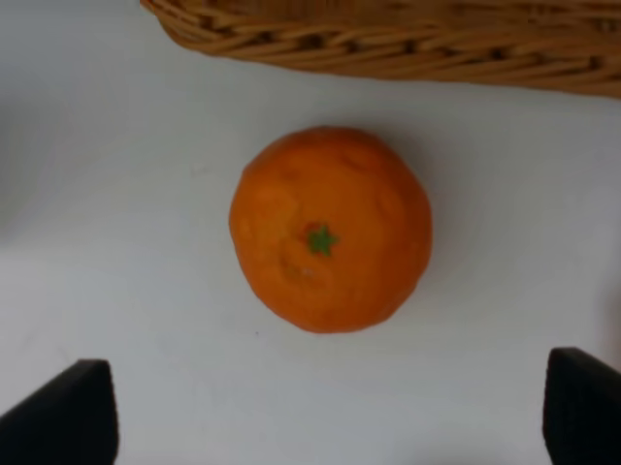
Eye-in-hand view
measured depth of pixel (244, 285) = 24.6cm
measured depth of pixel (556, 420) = 11.4cm
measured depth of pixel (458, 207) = 23.6cm
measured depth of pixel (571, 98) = 23.1cm
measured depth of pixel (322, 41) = 17.0cm
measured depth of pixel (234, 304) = 24.7cm
